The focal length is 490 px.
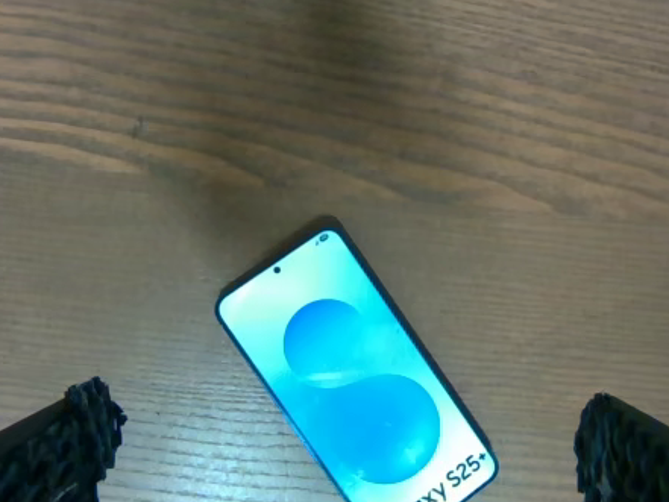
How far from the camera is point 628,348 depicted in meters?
0.272

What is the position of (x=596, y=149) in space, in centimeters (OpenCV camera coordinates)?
(15.0, -5.8, 27.7)

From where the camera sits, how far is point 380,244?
261 millimetres

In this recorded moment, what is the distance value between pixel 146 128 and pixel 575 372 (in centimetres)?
26.4

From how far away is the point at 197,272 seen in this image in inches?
9.89

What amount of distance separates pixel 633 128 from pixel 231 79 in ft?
0.753

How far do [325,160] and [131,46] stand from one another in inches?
4.54

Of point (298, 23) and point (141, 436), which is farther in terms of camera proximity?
point (298, 23)

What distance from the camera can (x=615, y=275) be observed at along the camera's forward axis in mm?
274

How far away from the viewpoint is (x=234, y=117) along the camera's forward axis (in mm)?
258

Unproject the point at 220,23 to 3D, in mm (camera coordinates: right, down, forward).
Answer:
(-60, -120, 260)

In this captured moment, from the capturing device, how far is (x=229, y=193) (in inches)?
10.04

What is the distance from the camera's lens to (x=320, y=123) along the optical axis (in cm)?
26.2

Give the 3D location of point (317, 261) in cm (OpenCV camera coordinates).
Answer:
(-0.8, 0.5, 24.7)

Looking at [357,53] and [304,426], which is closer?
[304,426]

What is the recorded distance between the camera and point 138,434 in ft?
0.801

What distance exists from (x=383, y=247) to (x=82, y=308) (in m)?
0.154

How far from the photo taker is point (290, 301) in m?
0.246

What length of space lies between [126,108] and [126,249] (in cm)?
7.2

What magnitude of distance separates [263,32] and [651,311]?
0.266 m
